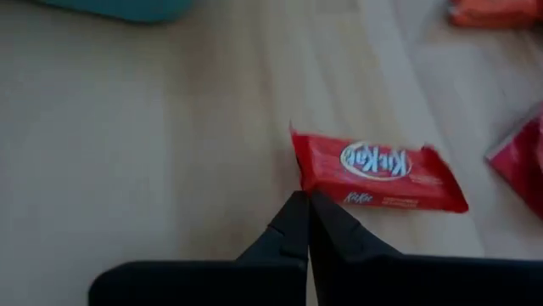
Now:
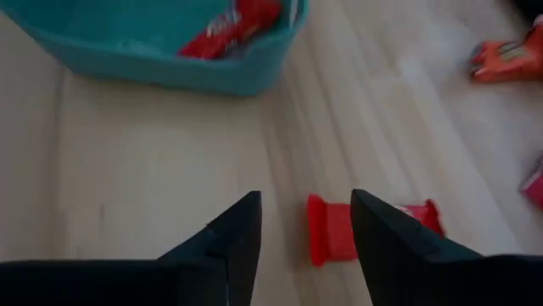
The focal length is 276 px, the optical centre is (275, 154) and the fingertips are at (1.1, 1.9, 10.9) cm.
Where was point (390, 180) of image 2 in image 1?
[318, 123]
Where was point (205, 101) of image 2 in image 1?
[105, 28]
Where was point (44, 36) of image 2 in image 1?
out of view
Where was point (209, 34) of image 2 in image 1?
out of view
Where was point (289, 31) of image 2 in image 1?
out of view
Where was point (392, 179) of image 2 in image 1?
[320, 122]
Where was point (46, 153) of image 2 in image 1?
out of view
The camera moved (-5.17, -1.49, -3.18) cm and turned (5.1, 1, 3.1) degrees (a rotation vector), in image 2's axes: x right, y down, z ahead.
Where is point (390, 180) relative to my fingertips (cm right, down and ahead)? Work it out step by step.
Same point in image 1: (318, 123)
Lens distortion: small
With the camera's turn undone = (318, 123) rotated by (-5.1, -1, -3.1) degrees = (312, 146)
Disparity in x = 312 − 390 = -78 px
Pixels from centre = 312 − 275 = 37 px
Depth = (focal length × move right − pixels from centre × move ahead) ÷ disparity = (276 × (-5.17) − 37 × (-3.18)) ÷ (-78) = (-1426.92 − (-117.66)) ÷ (-78) = -1309.26 ÷ (-78) = 16.8 cm
Right of the camera = (x − centre x) × depth ÷ focal length = (390 − 275) × 16.8 ÷ 276 = 7.0 cm
Down from the camera = (y − centre y) × depth ÷ focal length = (180 − 154) × 16.8 ÷ 276 = 1.6 cm
Offset = (right, down, depth) − fingertips = (7.0, 1.6, 16.8) − (1.1, 1.9, 10.9) = (5.9, -0.3, 5.9) cm
If I closed now, would that point be between the fingertips? no
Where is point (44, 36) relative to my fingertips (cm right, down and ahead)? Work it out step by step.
Same point in image 1: out of view, so can't triangulate
Estimated depth ≈ 13.2 cm
Right of the camera ≈ -11.2 cm
Down from the camera ≈ -5.7 cm
Offset = (right, down, depth) − fingertips = (-11.2, -5.7, 13.2) − (1.1, 1.9, 10.9) = (-12.3, -7.6, 2.3) cm
If I closed now, would that point be between the fingertips? no
